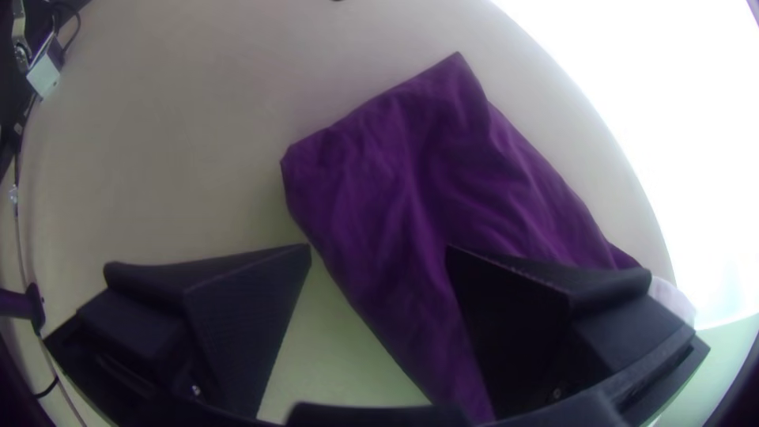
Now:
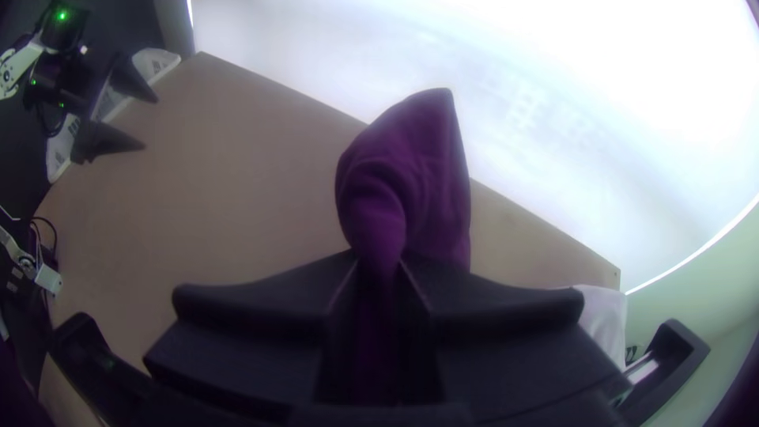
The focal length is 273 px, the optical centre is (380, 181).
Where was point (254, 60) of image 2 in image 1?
out of view
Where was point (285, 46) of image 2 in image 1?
out of view
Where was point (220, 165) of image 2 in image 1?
out of view
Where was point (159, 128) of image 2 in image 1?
out of view
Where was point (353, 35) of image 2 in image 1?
out of view
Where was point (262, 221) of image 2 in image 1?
[380, 42]
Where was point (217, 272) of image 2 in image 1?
[288, 78]
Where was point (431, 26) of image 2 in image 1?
out of view
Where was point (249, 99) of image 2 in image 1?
out of view
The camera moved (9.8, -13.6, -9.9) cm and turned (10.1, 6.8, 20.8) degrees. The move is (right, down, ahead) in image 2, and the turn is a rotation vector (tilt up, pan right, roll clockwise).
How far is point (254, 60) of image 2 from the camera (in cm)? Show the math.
Same point in image 1: out of view, so can't triangulate
Depth by eye ≈ 76.4 cm
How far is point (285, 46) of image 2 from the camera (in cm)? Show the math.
Same point in image 1: out of view, so can't triangulate
Depth by eye ≈ 67.0 cm
